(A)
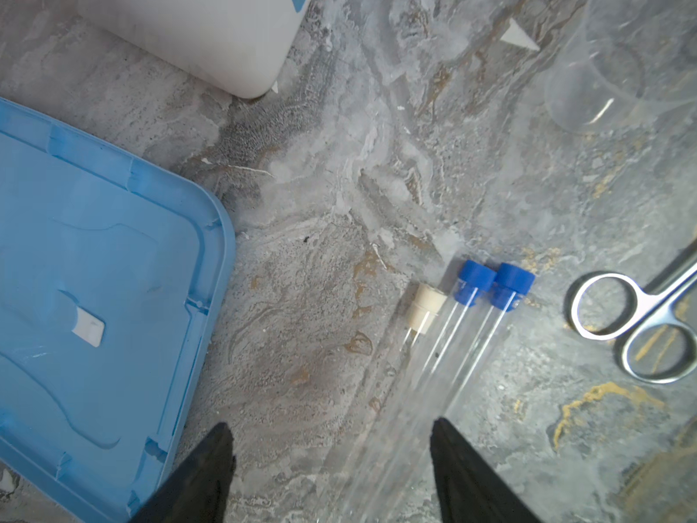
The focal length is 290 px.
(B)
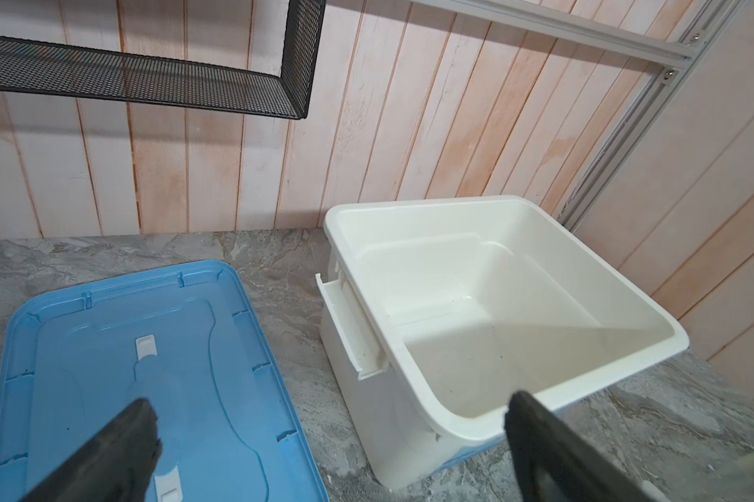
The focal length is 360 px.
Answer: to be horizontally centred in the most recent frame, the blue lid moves right.
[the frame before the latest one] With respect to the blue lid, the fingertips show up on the right side of the frame.
